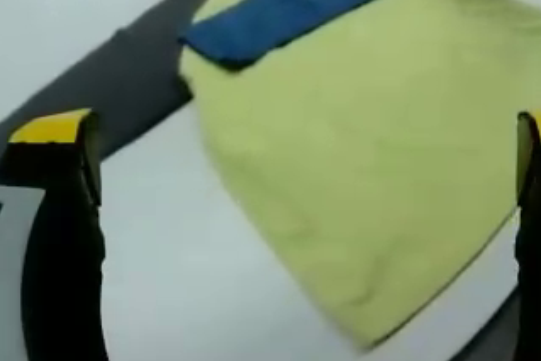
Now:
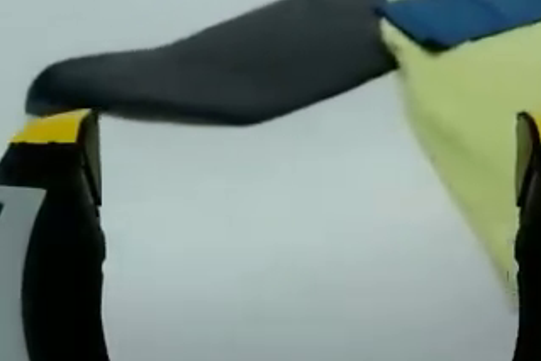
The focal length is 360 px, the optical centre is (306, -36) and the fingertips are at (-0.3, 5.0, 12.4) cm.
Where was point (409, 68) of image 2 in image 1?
[203, 96]
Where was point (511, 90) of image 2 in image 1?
[331, 89]
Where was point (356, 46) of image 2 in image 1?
[155, 84]
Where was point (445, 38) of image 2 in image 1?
[245, 52]
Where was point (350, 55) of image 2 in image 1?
[147, 95]
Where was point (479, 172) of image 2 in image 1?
[281, 198]
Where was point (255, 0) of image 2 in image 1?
[78, 53]
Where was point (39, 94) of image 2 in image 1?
out of view
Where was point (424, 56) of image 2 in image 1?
[223, 77]
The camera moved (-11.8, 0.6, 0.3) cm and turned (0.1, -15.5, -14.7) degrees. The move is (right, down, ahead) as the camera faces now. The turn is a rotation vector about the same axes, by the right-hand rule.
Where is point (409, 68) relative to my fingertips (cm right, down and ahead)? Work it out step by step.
In image 1: (203, 96)
Lens distortion: too large to triangulate
Depth: about 28.1 cm
Right of the camera: about 8.5 cm
Down from the camera: about 8.7 cm
Offset = (right, down, depth) - fingertips = (8.5, 8.7, 28.1) - (-0.3, 5.0, 12.4) = (8.8, 3.7, 15.7) cm
Between the fingers? no
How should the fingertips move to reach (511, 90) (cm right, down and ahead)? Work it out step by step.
In image 1: (331, 89)
Lens distortion: too large to triangulate
Depth: about 26.4 cm
Right of the camera: about 17.9 cm
Down from the camera: about 11.1 cm
Offset = (right, down, depth) - fingertips = (17.9, 11.1, 26.4) - (-0.3, 5.0, 12.4) = (18.2, 6.1, 14.0) cm
Between the fingers? no
